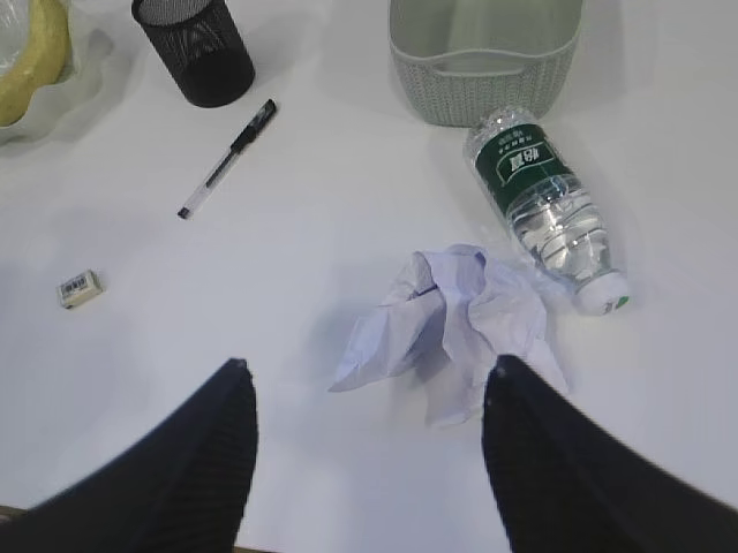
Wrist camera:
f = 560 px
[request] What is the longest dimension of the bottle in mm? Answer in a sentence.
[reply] In the real world, the longest dimension of the bottle is about 171 millimetres.
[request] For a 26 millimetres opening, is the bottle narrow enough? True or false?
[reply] false
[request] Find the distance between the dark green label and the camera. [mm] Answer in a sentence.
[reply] Relative to the camera, the dark green label sits at a depth of 413 millimetres.
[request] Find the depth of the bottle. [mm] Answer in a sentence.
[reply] The distance between the camera and the bottle comes out to 400 millimetres.
